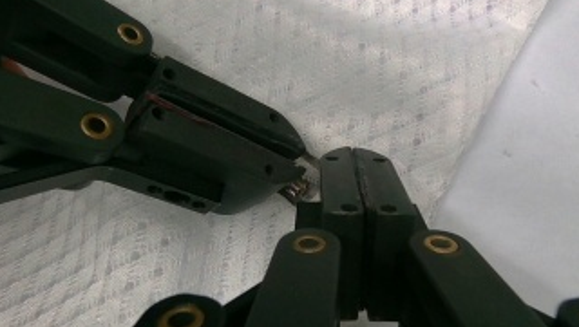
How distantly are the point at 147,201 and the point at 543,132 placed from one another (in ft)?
0.389

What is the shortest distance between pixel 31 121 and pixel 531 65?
0.132 m

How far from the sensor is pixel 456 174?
0.111 metres

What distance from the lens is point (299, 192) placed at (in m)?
0.108

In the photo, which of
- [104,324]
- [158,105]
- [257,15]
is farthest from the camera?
[257,15]

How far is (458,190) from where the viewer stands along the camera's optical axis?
109 millimetres

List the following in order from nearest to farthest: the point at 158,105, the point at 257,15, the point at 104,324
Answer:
1. the point at 158,105
2. the point at 104,324
3. the point at 257,15

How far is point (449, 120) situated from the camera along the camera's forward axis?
0.113 m

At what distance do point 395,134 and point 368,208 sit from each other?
50 mm

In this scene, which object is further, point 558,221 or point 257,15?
point 257,15

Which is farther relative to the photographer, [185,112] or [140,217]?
[140,217]

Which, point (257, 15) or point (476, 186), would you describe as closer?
point (476, 186)

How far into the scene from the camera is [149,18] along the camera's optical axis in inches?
5.48

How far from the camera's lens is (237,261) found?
107 millimetres

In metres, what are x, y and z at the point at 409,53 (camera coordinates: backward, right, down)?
(-0.122, 0.038, -0.035)

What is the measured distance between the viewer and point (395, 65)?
0.394 feet

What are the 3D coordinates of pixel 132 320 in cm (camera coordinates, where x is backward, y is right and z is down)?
(-11.0, -4.2, 4.3)

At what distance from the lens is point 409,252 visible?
0.201 ft

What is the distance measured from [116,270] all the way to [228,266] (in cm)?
3.4

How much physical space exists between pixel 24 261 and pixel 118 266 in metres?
0.030

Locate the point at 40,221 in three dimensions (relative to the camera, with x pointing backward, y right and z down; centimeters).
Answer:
(-12.4, -7.5, 1.8)

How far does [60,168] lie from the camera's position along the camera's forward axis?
0.076 meters

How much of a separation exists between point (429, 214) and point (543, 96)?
0.174 ft
